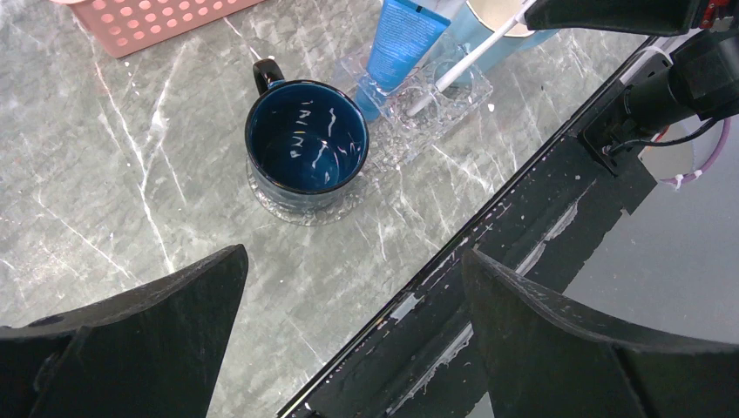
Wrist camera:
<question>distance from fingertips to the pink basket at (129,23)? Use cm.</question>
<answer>Approx. 29.9 centimetres</answer>
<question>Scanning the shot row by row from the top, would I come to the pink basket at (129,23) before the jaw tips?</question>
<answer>Yes</answer>
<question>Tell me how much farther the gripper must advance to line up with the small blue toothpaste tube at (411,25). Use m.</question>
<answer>Approx. 0.175 metres</answer>
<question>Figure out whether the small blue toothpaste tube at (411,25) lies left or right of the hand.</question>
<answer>Right</answer>
